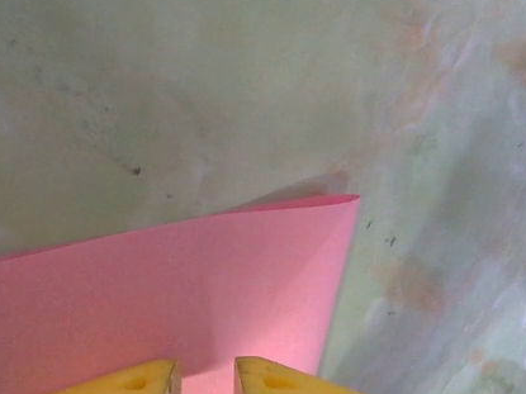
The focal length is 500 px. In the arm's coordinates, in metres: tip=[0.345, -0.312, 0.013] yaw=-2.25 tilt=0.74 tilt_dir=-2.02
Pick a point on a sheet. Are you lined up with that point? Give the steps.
Sheet: pixel (109, 295)
Spot straight below the gripper: (202, 348)
Offset right in the picture ≈ -0.019 m
Offset up in the picture ≈ 0.019 m
Picture right, in the arm's axes = (cos(yaw), sin(yaw)) = (cos(-2.25), sin(-2.25)) = (-0.628, -0.778)
Picture up, in the arm's axes = (-sin(yaw), cos(yaw)) = (0.778, -0.628)
Move = offset right * picture right + offset up * picture up = -0.019 * (-0.628, -0.778) + 0.019 * (0.778, -0.628) = (0.027, 0.003) m
Goal = tip + move = (0.345, -0.312) + (0.027, 0.003) = (0.372, -0.309) m
Distance to move = sqrt(0.027^2 + 0.003^2) = 0.027 m
Lined up (within 0.02 m)? 0.027 >= 0.02, so no
